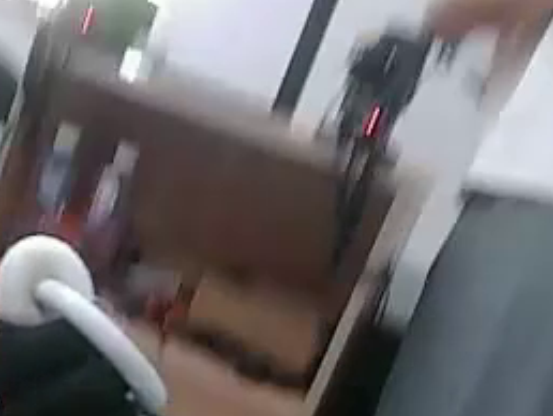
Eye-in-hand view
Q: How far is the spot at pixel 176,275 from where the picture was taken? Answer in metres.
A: 1.47 m
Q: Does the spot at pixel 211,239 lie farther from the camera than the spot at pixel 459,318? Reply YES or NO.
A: YES
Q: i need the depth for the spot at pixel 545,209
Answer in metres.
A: 1.03 m
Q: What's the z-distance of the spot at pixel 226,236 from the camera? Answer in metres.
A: 1.47 m
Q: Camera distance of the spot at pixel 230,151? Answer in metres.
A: 1.44 m
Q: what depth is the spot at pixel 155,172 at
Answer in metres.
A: 1.47 m
